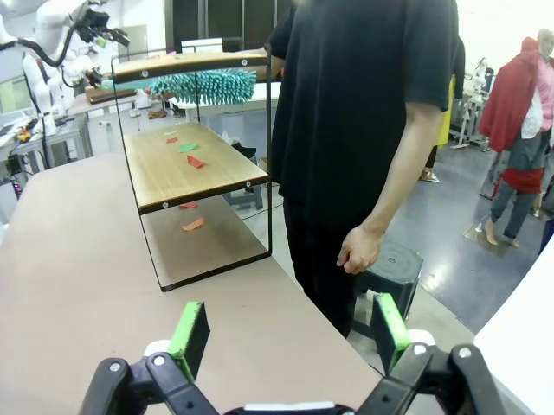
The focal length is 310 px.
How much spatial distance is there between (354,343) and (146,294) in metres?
1.060

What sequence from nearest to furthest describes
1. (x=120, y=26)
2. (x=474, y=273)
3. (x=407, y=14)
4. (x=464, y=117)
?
1. (x=407, y=14)
2. (x=474, y=273)
3. (x=464, y=117)
4. (x=120, y=26)

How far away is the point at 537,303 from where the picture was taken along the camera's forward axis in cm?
42.5

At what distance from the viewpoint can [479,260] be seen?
1.746 m

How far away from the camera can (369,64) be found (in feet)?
1.636

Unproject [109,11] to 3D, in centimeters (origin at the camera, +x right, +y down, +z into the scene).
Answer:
(-345.6, -422.8, 476.1)

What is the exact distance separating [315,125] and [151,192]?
34.7 centimetres

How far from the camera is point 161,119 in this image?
5073 mm

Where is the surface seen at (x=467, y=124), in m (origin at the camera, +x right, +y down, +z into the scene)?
(2.689, -1.289, 3.689)

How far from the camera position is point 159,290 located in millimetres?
488

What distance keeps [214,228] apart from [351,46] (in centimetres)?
45.3

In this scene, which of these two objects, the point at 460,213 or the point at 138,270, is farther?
the point at 460,213

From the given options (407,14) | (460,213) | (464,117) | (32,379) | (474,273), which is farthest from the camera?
(464,117)

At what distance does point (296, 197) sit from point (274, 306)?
1.120 ft

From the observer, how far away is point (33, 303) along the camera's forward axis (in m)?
0.427

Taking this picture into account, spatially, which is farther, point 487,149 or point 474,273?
point 487,149

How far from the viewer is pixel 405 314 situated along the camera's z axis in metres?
1.267

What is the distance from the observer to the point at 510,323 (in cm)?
39.9

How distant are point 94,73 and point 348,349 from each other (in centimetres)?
253.3

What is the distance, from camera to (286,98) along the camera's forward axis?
27.91 inches

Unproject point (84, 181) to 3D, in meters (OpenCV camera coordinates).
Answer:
(-0.601, -0.107, 0.842)

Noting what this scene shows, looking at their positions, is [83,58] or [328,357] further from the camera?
[83,58]

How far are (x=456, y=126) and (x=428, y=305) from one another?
134.97 inches
